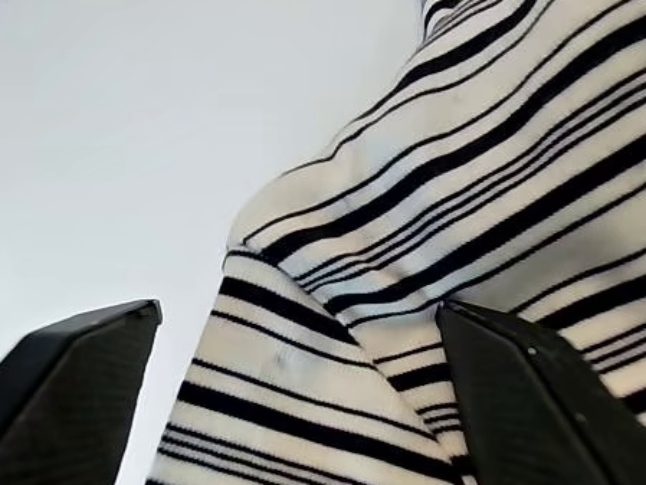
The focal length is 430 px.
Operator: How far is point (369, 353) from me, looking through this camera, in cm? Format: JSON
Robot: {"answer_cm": 10.0}
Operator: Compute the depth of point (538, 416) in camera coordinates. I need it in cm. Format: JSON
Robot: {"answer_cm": 6.0}
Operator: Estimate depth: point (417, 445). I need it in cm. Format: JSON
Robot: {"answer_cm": 8.6}
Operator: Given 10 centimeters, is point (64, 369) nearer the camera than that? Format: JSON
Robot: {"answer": true}
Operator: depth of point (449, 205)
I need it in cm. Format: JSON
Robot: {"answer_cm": 10.2}
